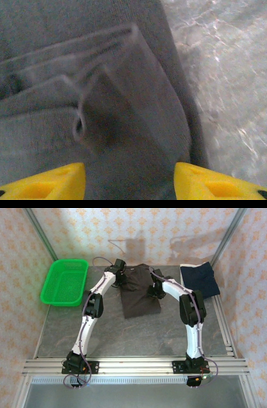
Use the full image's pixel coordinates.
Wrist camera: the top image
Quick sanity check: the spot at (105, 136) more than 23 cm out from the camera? nope
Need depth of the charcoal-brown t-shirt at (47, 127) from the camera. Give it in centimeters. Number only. 10.6
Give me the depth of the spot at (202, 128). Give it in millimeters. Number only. 104
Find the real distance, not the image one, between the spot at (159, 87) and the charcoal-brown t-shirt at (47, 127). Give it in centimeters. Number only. 6.9
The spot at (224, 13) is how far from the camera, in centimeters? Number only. 9.3
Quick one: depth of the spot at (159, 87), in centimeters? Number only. 9.7
